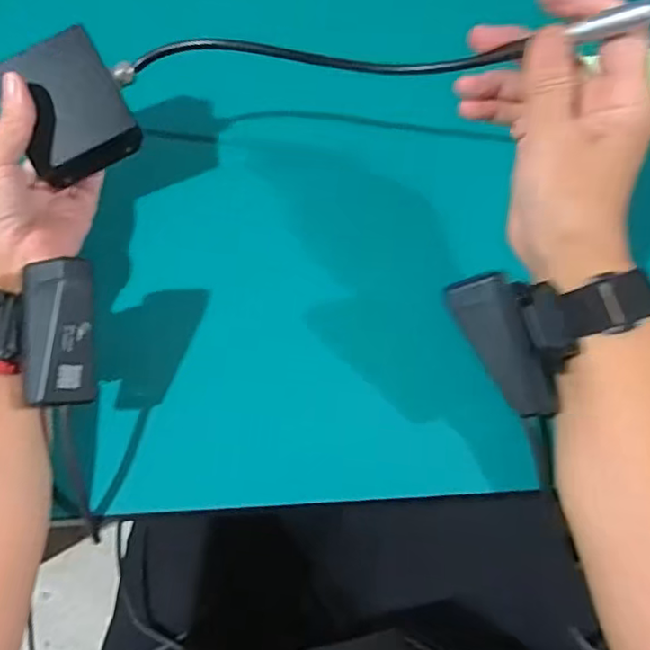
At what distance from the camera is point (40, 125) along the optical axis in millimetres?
319

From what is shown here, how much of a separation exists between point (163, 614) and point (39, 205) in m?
0.312

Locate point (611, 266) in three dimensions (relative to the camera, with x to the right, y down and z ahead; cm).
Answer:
(13.2, -2.8, 29.2)

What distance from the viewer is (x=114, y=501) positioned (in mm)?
294

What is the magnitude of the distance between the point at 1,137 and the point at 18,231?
55 mm

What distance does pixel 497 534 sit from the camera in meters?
0.454

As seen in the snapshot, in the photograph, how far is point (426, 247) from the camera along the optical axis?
373mm

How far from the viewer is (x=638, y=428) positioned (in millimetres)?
287

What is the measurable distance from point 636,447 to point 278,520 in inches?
10.13

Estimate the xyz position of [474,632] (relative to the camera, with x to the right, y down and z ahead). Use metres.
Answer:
(0.101, 0.214, 0.446)

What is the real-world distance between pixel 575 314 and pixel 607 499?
0.277 ft

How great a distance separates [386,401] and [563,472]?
0.301ft

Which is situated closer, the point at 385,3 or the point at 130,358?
the point at 130,358

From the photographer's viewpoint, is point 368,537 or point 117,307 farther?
point 368,537

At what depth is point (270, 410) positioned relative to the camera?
33.6 cm

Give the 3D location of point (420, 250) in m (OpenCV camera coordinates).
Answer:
(0.057, -0.047, 0.373)

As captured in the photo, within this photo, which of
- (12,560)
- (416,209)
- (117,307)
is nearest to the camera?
(12,560)

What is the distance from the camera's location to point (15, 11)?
49.0 centimetres

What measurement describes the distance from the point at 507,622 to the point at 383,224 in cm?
28.4

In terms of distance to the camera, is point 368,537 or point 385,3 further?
point 385,3

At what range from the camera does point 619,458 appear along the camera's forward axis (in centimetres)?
28.9

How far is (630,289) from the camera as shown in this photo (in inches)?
11.50

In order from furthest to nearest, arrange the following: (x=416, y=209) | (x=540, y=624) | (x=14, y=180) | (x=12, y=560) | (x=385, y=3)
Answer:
(x=385, y=3) → (x=540, y=624) → (x=416, y=209) → (x=14, y=180) → (x=12, y=560)
